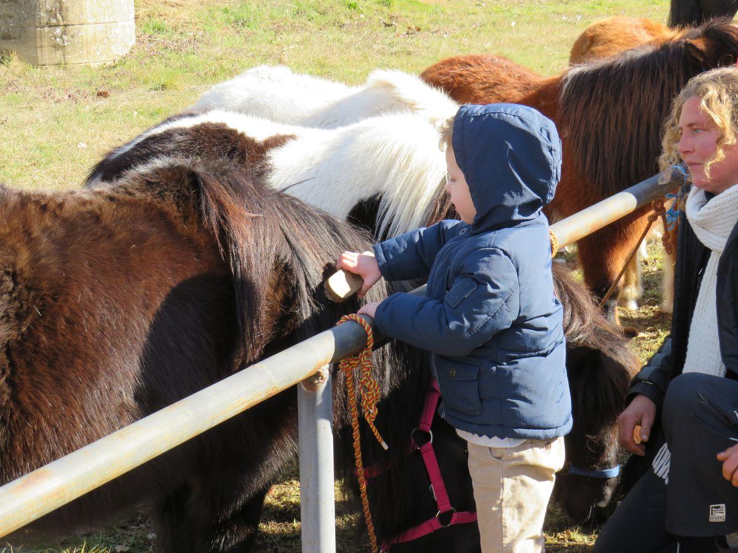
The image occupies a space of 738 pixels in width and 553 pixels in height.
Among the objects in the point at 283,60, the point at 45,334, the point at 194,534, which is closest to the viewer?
the point at 45,334

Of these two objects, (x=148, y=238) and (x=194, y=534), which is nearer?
(x=148, y=238)

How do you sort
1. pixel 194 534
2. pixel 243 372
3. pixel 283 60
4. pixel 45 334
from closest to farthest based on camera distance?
1. pixel 243 372
2. pixel 45 334
3. pixel 194 534
4. pixel 283 60

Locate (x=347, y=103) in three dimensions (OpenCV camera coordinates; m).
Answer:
(-0.14, -1.13, 4.51)

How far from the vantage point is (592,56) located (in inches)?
238

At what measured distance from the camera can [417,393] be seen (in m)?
1.91

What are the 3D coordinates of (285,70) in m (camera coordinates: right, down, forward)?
(-0.64, -1.57, 5.25)

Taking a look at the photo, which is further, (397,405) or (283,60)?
(283,60)

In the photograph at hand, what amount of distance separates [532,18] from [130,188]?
1474 cm

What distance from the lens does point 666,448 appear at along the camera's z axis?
1.97 metres

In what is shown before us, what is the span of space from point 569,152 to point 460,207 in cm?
240

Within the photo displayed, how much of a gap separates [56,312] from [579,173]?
9.46 feet

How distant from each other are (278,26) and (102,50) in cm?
365

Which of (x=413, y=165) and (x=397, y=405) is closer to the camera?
(x=397, y=405)

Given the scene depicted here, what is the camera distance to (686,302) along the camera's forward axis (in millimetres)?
2018

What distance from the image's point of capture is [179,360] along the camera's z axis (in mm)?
1709

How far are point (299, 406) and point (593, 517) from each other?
132cm

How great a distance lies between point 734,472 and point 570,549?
127 centimetres

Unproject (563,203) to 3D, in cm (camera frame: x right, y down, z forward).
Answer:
(108, -41, 384)

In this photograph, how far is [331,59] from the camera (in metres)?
11.1

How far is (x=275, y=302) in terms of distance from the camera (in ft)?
5.88

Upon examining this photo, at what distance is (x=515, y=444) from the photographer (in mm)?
1585

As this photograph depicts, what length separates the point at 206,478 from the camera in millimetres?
1951
